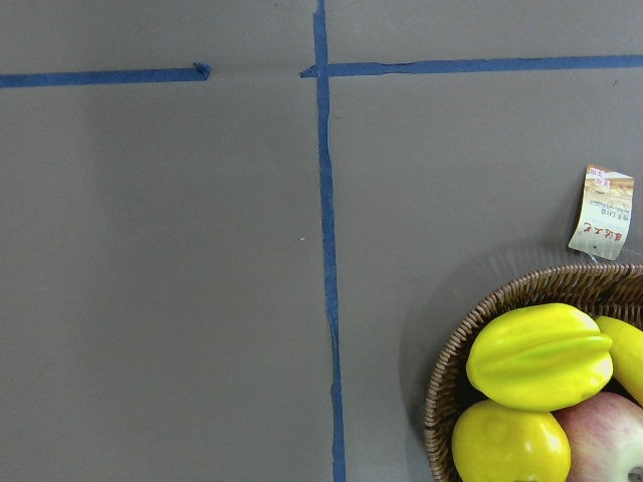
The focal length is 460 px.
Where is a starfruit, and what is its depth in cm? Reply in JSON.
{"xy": [539, 358], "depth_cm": 31.4}
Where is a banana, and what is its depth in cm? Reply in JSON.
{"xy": [626, 350], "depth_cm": 33.5}
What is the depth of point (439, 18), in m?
0.374
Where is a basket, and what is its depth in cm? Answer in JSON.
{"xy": [608, 290], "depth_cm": 36.3}
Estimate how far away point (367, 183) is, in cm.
37.3
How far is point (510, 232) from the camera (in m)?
0.381
